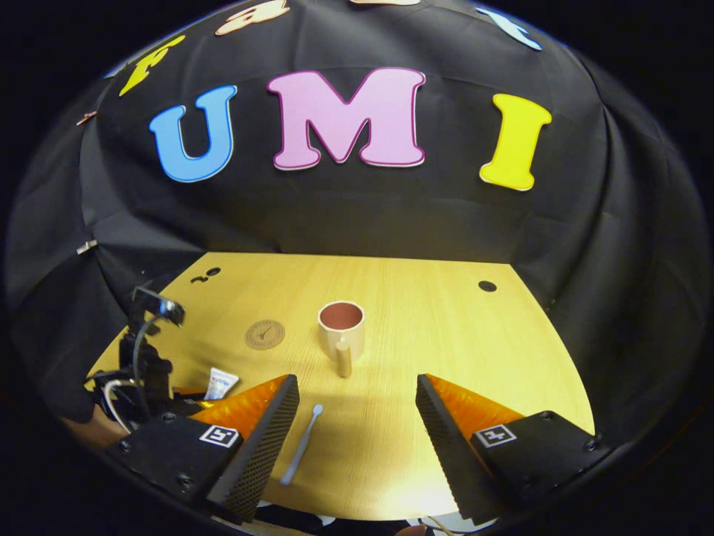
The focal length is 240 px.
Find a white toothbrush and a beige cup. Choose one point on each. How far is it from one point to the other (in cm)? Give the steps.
White toothbrush: pixel (317, 408), depth ≈ 32.2 cm
Beige cup: pixel (341, 318), depth ≈ 42.6 cm
Difference in the image plane ≈ 15.3 cm
Depth difference = 42.6 - 32.2 = 10.4 cm
Straight-line distance = sqrt(difference in the image plane^2 + depth difference^2) = sqrt(15.3^2 + 10.4^2) = 18.5 cm
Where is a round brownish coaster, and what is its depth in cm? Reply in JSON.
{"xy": [264, 333], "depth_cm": 47.8}
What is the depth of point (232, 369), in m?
0.389
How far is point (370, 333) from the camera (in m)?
0.467
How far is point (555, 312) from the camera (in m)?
0.574
